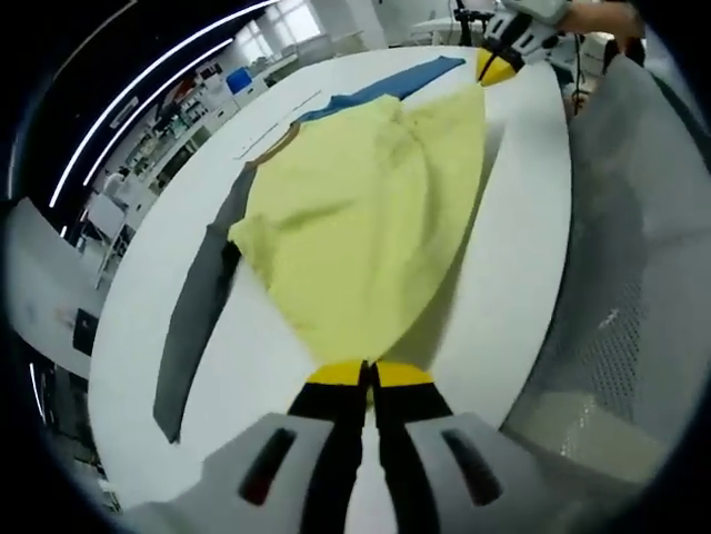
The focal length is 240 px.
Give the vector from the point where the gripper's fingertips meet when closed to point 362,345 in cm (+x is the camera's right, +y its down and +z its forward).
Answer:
(0.0, 0.5, 2.5)

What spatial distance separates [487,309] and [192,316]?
0.33 m

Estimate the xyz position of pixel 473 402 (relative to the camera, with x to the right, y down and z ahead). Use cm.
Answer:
(7.0, 9.2, 12.2)

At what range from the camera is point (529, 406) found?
107 millimetres

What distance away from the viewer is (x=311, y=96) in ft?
1.65

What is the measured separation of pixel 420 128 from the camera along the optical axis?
0.25 metres

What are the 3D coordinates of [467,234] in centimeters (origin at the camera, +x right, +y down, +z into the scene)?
(8.4, -2.3, 18.2)

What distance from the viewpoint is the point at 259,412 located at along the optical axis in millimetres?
160

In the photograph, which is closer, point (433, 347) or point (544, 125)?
point (433, 347)

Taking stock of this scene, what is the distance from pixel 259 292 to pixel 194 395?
6.23 inches

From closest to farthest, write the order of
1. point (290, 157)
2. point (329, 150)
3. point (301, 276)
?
point (301, 276) < point (329, 150) < point (290, 157)

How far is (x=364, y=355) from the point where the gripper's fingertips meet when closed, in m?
0.02

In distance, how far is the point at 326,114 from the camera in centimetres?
38.6

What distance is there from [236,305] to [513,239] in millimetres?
278

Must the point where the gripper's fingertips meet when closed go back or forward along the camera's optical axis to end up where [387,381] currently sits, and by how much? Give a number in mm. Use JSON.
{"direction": "back", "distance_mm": 36}

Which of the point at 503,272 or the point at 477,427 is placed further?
the point at 503,272

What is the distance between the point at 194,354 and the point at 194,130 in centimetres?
250.6

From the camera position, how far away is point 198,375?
7.74 inches

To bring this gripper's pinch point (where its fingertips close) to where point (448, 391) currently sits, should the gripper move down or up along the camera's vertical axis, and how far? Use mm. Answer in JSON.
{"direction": "down", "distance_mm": 35}

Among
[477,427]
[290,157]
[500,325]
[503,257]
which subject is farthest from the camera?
[290,157]

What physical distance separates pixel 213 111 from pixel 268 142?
2184 millimetres

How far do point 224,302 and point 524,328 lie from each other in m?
0.29

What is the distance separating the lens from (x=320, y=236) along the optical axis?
0.22m

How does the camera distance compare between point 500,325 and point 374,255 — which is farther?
point 374,255

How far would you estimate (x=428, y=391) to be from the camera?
7.9 centimetres

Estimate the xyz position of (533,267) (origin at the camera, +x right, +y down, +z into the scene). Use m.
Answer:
(0.131, 0.004, 0.149)

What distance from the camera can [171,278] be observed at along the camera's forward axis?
1.020 ft
